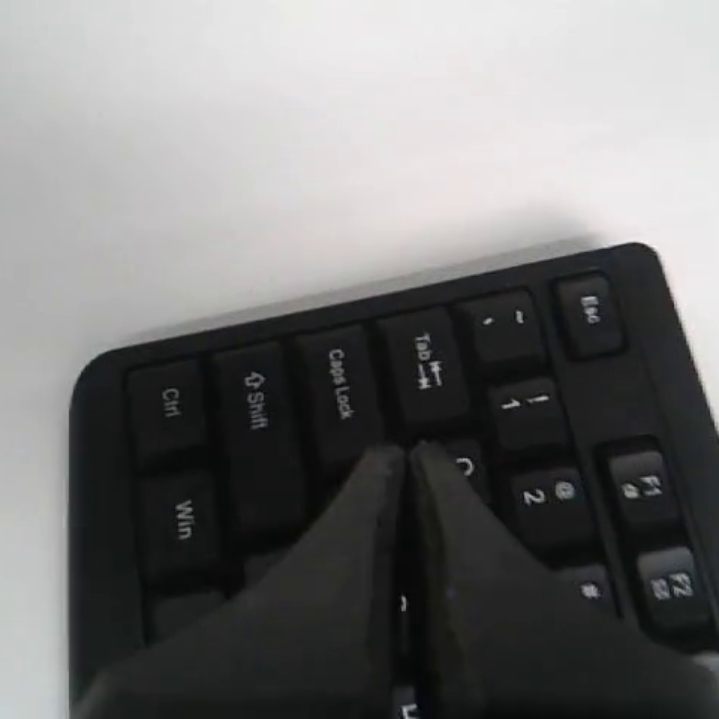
How far sideways must you move the gripper to be aligned with the keyboard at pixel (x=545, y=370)? Round it. Answer: 3 cm right
if the hand moves 2 cm straight ahead, does it still fall short of the keyboard Answer: Yes
